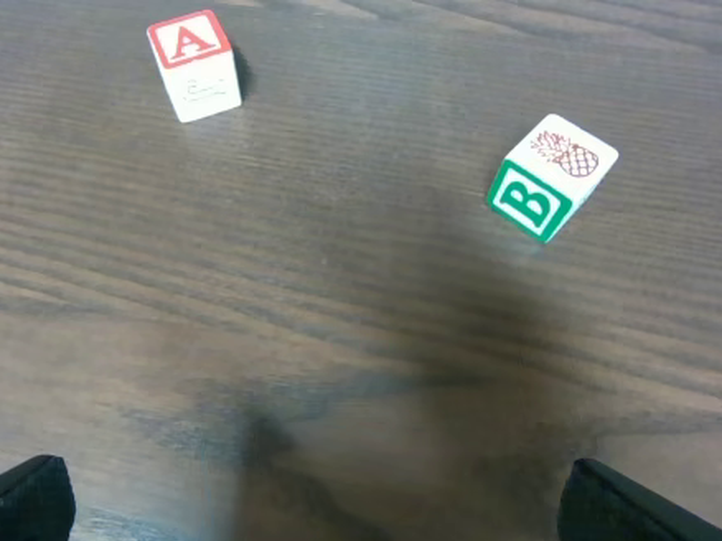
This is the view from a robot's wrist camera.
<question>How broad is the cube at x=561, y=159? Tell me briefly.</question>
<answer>The width of the cube at x=561, y=159 is 3.1 centimeters.</answer>
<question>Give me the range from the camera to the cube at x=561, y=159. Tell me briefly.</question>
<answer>The distance from the camera to the cube at x=561, y=159 is 19.2 centimeters.</answer>
